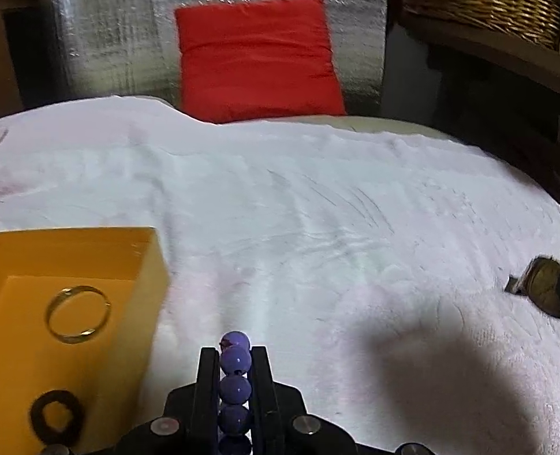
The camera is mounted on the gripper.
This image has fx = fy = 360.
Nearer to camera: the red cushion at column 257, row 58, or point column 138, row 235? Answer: Point column 138, row 235
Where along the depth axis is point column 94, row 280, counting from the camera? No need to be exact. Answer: 0.30m
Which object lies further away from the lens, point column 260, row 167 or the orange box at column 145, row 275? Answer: Point column 260, row 167
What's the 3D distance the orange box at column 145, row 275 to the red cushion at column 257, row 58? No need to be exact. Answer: 0.73m
